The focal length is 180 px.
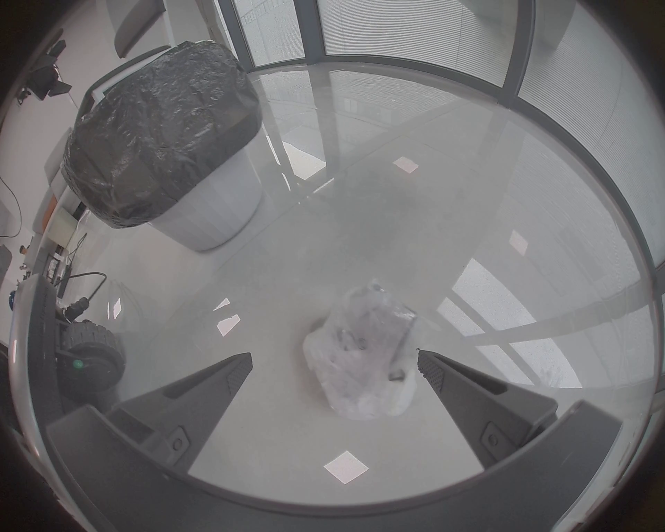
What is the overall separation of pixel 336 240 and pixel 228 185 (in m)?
0.159

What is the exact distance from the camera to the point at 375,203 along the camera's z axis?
24.0cm

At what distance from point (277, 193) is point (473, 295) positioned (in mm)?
316

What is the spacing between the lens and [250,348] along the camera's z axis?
0.597 ft

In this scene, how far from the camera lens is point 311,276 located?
0.209 m

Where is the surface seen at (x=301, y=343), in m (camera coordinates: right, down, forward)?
(-0.031, 0.080, 0.179)

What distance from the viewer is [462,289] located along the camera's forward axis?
17.6 cm

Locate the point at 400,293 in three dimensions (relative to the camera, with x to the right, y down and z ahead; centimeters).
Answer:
(7.5, 2.9, 18.6)

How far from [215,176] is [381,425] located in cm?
32.3

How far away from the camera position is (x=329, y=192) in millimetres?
261

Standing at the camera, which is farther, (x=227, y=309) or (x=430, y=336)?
(x=227, y=309)

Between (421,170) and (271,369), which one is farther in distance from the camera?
(421,170)

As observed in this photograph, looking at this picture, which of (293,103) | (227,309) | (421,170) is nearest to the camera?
(227,309)

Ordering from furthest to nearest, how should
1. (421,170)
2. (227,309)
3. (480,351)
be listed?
(421,170), (227,309), (480,351)

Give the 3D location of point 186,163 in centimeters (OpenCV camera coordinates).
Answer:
(-13.8, -10.0, 12.7)

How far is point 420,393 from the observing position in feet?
0.463

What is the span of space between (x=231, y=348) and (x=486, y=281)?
31.7cm

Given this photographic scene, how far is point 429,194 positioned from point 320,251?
0.185 m

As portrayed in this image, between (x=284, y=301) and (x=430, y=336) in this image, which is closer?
(x=430, y=336)

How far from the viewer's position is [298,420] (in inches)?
5.72

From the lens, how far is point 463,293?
0.570 feet

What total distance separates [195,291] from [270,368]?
0.162m

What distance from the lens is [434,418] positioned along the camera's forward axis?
127 millimetres
